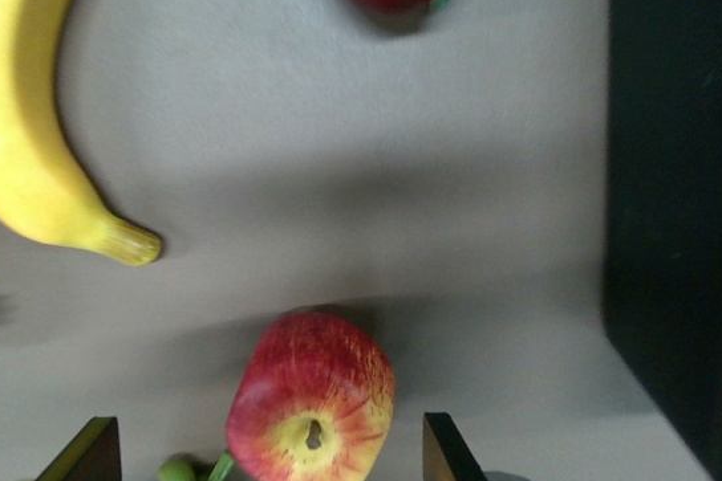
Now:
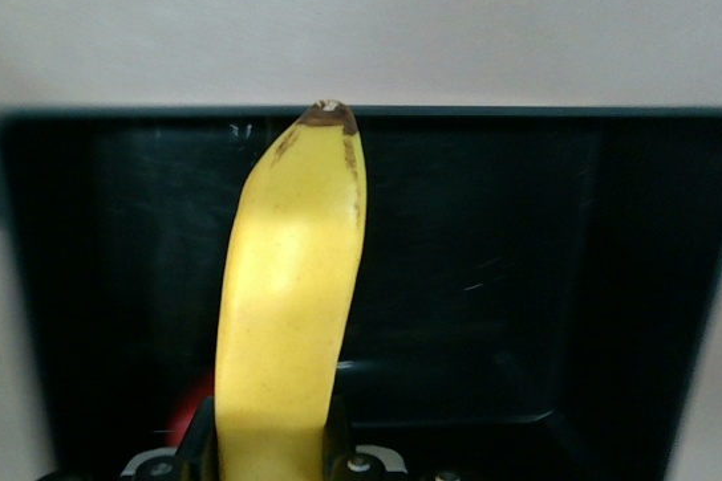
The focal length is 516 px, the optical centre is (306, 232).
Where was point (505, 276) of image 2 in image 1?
out of view
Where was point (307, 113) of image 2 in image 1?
moved
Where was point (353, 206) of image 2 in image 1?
moved
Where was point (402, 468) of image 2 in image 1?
on the gripper
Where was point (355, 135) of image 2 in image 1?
moved
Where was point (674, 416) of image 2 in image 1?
out of view
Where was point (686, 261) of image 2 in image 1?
out of view
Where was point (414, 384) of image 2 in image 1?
out of view
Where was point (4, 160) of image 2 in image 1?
out of view
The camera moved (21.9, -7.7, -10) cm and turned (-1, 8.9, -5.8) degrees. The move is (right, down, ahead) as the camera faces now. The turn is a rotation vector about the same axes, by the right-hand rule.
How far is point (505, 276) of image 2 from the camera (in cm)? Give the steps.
Match in image 1: out of view, so can't triangulate
Estimated depth ≈ 33.8 cm
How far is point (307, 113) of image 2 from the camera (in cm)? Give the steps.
Match in image 1: it moved, so can't triangulate
Estimated depth ≈ 14.6 cm
